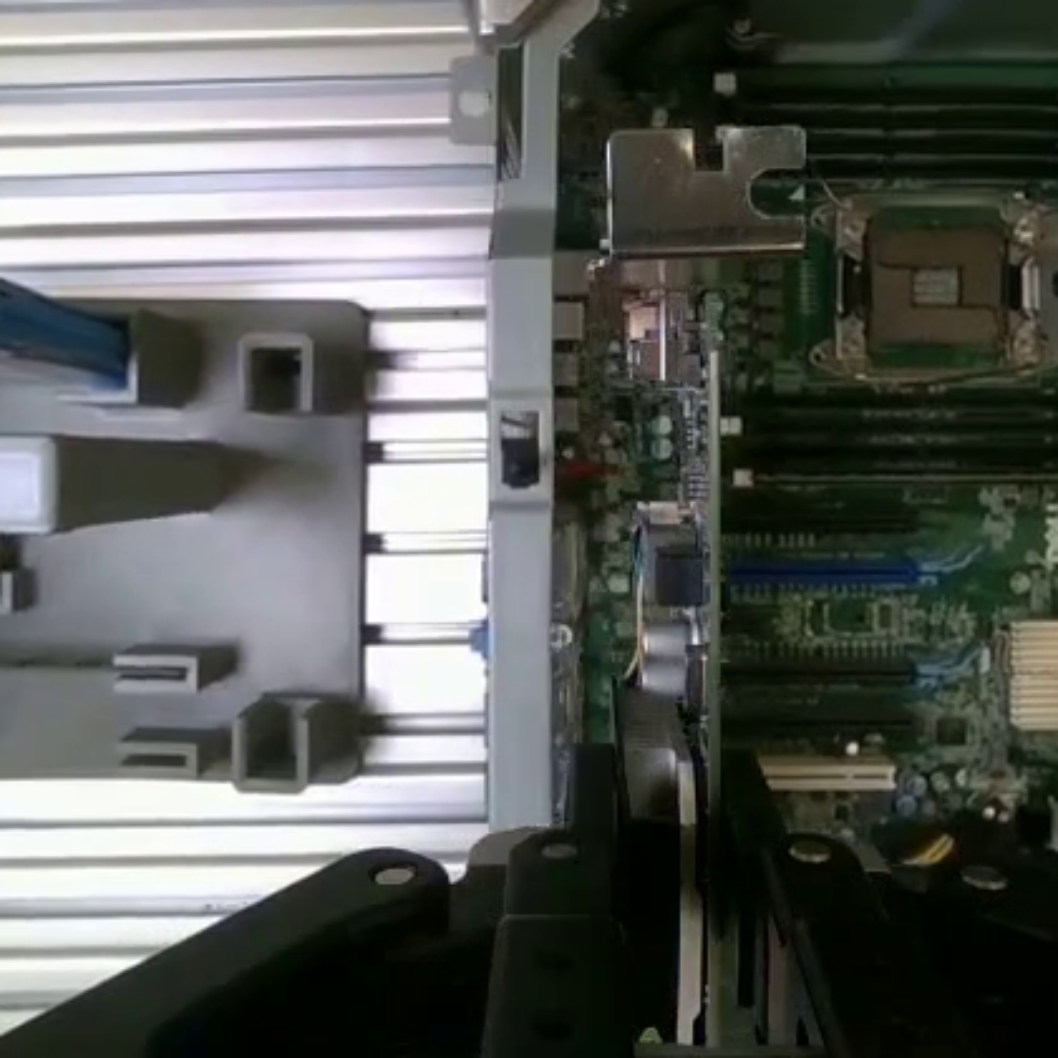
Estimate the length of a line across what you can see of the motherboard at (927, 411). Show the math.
Physical size: about 30.2 cm
Endpoints: (927, 69), (927, 817)
Apparent size = 817 - 69 = 748 px
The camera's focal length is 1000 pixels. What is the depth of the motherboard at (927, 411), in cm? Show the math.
Distance from the camera = focal length * physical size / apparent size = 1000 * 30.2 / 748 = 40.4 cm
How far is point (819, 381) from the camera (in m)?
0.402
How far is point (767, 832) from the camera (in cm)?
11.5
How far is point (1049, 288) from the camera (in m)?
0.388
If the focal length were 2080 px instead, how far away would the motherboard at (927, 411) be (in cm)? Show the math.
Distance from the camera = focal length * physical size / apparent size = 2080 * 30.2 / 748 = 84.0 cm
